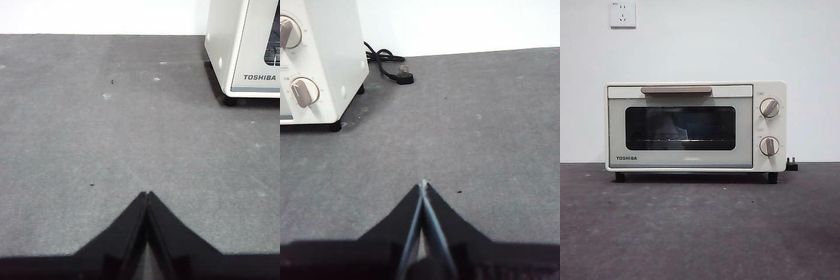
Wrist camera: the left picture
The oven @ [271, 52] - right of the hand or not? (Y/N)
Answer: Y
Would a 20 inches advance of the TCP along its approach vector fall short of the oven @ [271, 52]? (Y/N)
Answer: N
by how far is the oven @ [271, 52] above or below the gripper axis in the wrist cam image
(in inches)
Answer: up by 2.2
